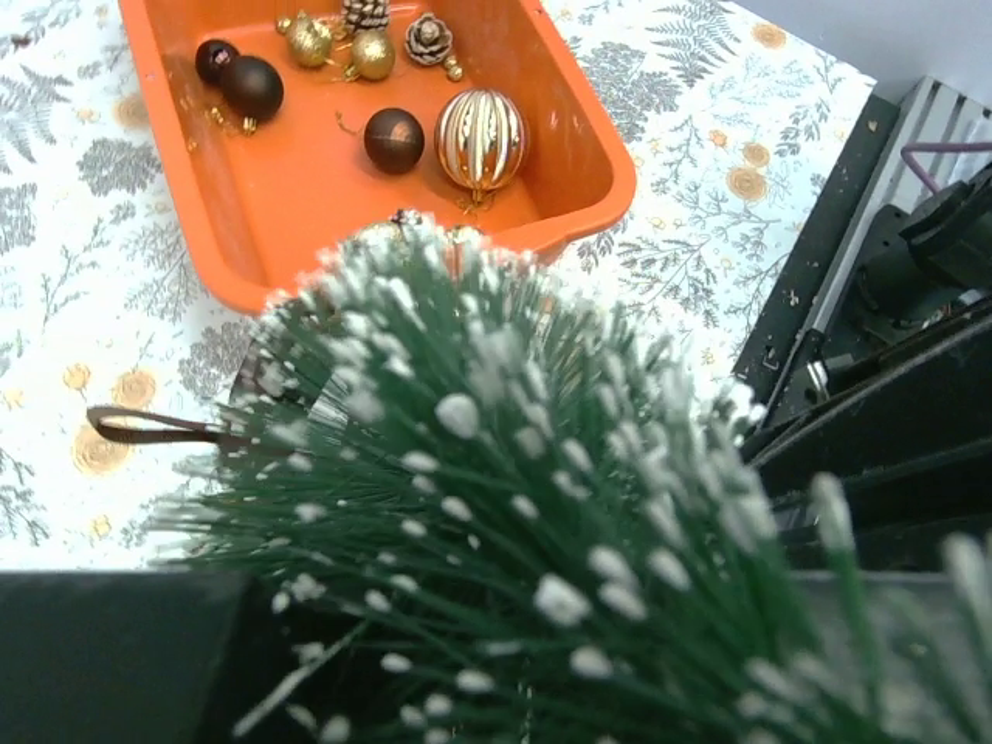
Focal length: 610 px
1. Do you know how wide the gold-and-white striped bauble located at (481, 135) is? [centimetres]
7.1
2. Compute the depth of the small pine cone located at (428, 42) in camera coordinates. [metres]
0.526
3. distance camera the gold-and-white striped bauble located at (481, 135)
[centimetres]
44.0
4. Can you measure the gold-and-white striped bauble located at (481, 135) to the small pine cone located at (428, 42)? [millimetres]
153
